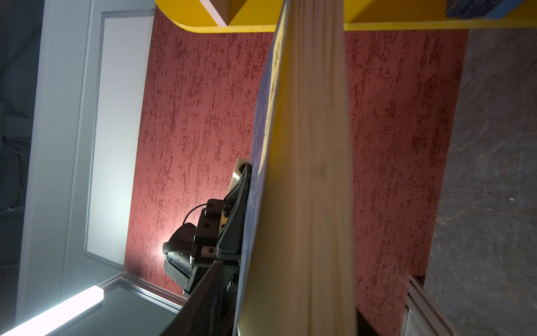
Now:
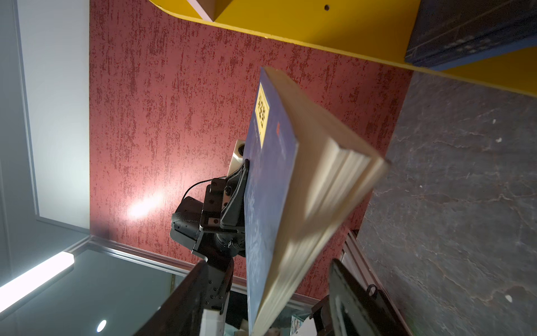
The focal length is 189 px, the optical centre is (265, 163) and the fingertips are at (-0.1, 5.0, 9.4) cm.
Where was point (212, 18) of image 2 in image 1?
[226, 22]
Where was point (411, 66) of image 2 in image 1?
[458, 22]
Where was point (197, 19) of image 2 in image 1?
[213, 28]
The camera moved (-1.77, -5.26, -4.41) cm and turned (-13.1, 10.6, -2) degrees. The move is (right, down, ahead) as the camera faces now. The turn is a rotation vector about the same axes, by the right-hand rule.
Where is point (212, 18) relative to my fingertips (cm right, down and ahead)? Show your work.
Match in image 1: (226, 22)
Lens distortion: small
Corrected for the turn = (226, 22) rotated by (13.1, -10.6, 2) degrees = (180, -77)
Disparity in y = -77 - 18 = -95 px
Pixels from centre = -77 - 163 = -240 px
Depth = (focal length * move down - pixels from centre * move ahead) / disparity = (189 * (-5.26) - (-240) * (-4.41)) / (-95) = (-994.14 - 1058.4) / (-95) = -2052.54 / (-95) = 21.6 cm
Right of the camera ~ -6.0 cm
Down from the camera ~ -15.5 cm
Offset = (right, down, depth) - fingertips = (-6.0, -15.5, 21.6) - (-0.1, 5.0, 9.4) = (-5.9, -20.5, 12.2) cm
Between the fingers? no
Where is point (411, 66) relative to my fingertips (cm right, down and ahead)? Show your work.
Match in image 1: (458, 22)
Lens distortion: small
Corrected for the turn = (458, 22) rotated by (13.1, -10.6, 2) degrees = (432, -18)
Disparity in y = -18 - 66 = -84 px
Pixels from centre = -18 - 163 = -181 px
Depth = (focal length * move down - pixels from centre * move ahead) / disparity = (189 * (-5.26) - (-181) * (-4.41)) / (-84) = (-994.14 - 798.21) / (-84) = -1792.35 / (-84) = 21.3 cm
Right of the camera ~ 16.5 cm
Down from the camera ~ -10.2 cm
Offset = (right, down, depth) - fingertips = (16.5, -10.2, 21.3) - (-0.1, 5.0, 9.4) = (16.6, -15.2, 11.9) cm
Between the fingers? no
